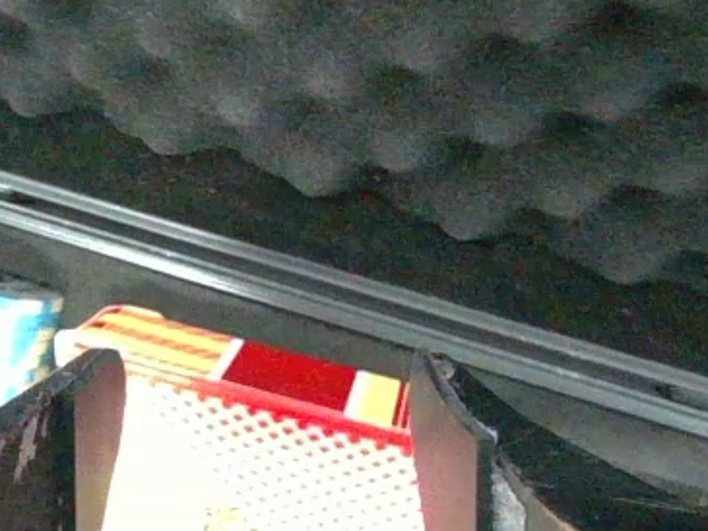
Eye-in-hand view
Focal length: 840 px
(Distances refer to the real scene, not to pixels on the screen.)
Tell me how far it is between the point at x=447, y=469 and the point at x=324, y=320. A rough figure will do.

Estimated: 7 centimeters.

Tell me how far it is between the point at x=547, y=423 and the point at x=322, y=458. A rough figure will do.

Estimated: 5 centimeters.

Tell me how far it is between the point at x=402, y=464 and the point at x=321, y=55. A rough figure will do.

Estimated: 8 centimeters.

